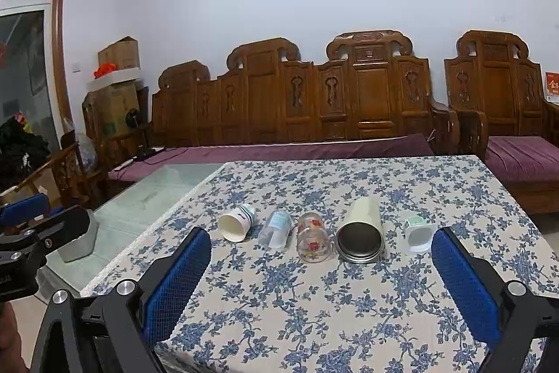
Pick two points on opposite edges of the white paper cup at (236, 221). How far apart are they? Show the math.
Physical size: about 6.9 cm
Opposite edges: (230, 210), (246, 237)
Size in the image = sqrt((246 - 230)^2 + (237 - 210)^2) = 31 px
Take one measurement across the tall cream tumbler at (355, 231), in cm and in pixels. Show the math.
Physical size: about 8.8 cm
Opposite edges: (335, 235), (383, 227)
Size in the image = sqrt((383 - 335)^2 + (235 - 227)^2) = 49 px
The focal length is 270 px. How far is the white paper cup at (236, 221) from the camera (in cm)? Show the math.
Distance = focal length * physical size / size in the image = 270 * 6.9 / 31 = 60.1 cm
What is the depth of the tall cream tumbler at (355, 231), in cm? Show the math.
Distance = focal length * physical size / size in the image = 270 * 8.8 / 49 = 48.5 cm
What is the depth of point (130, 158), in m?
1.673
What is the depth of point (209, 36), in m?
1.744
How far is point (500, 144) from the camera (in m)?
1.196
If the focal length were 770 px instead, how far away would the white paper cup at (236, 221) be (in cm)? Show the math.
Distance = focal length * physical size / size in the image = 770 * 6.9 / 31 = 171.4 cm
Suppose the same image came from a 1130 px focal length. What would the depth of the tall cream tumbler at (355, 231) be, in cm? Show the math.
Distance = focal length * physical size / size in the image = 1130 * 8.8 / 49 = 202.9 cm
